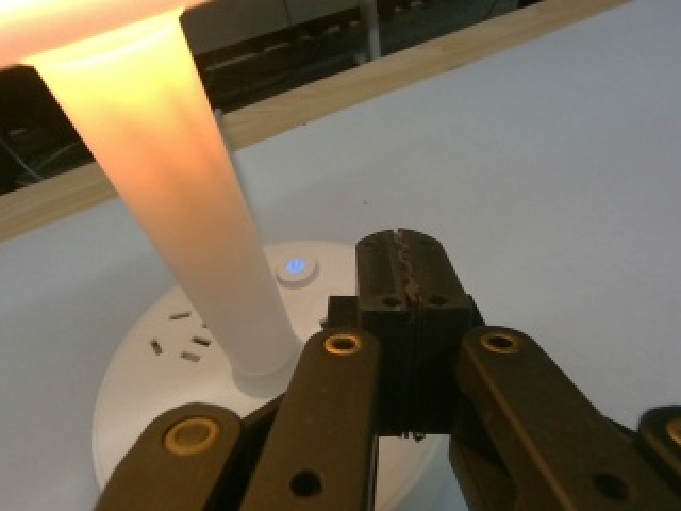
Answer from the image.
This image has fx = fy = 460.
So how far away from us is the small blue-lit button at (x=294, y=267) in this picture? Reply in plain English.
From the look of it, the small blue-lit button at (x=294, y=267) is 17.4 cm from the camera.
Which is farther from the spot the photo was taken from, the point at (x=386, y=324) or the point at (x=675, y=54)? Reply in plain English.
Of the point at (x=386, y=324) and the point at (x=675, y=54), the one farther from the camera is the point at (x=675, y=54).
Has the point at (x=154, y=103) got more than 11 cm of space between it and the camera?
no
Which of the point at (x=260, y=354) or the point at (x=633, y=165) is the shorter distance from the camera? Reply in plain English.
Between the point at (x=633, y=165) and the point at (x=260, y=354), the nearer to the camera turns out to be the point at (x=260, y=354).
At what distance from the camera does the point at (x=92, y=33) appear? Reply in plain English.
The range from the camera to the point at (x=92, y=33) is 6.2 cm.
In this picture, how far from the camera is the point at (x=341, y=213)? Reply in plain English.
In camera coordinates, the point at (x=341, y=213) has a depth of 23.9 cm.
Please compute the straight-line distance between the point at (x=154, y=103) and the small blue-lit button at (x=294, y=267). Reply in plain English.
A string stretched from the point at (x=154, y=103) to the small blue-lit button at (x=294, y=267) would measure 10.4 cm.
